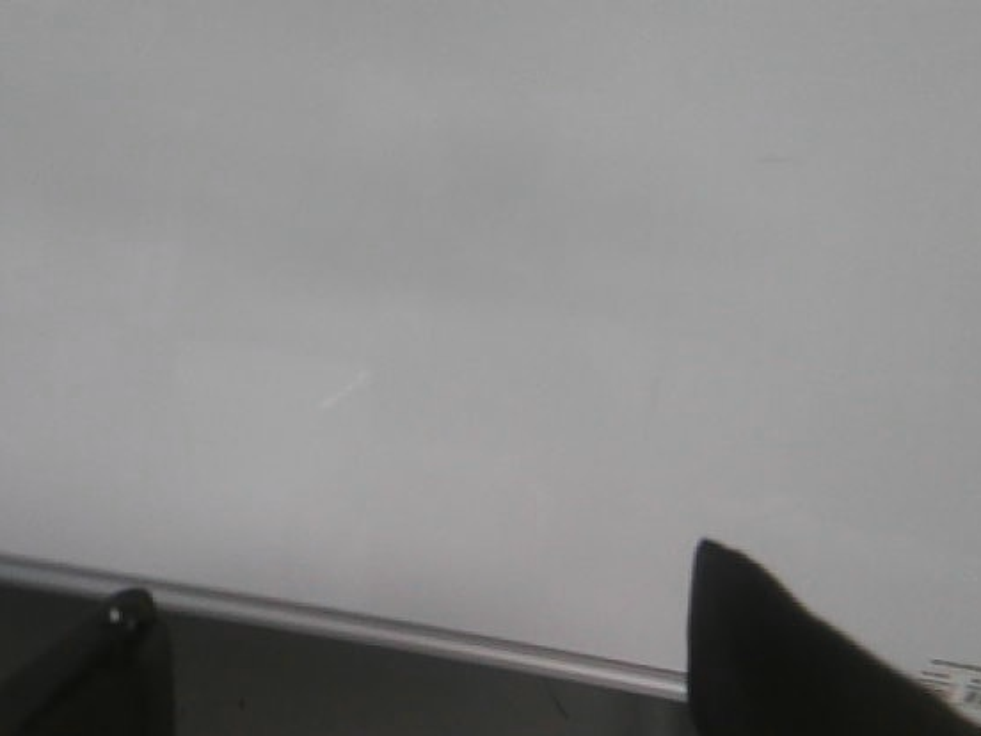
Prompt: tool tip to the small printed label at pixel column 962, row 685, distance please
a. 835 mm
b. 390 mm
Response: b

